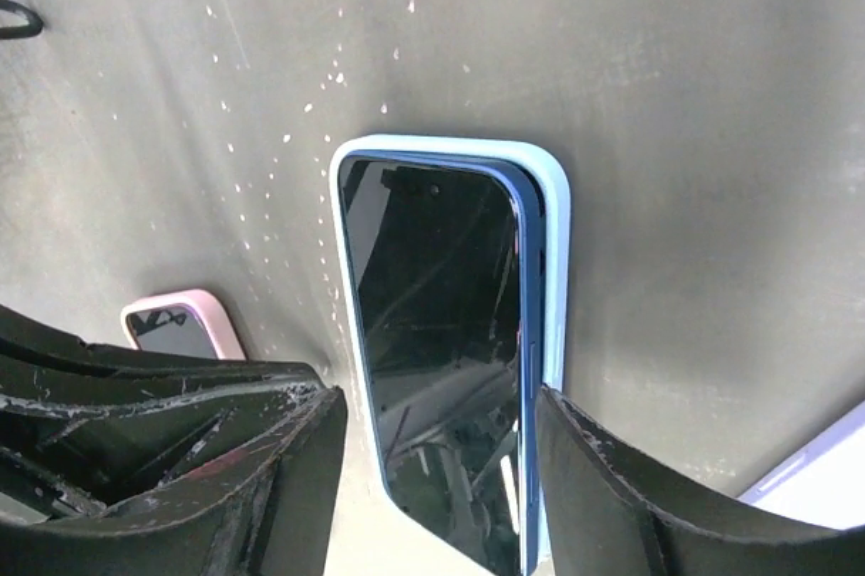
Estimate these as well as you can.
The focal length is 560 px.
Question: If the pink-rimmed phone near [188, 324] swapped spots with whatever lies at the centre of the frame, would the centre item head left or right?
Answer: left

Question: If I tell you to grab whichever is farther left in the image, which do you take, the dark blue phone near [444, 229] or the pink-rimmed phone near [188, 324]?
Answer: the pink-rimmed phone

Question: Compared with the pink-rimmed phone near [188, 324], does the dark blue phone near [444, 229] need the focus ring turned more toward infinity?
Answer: no

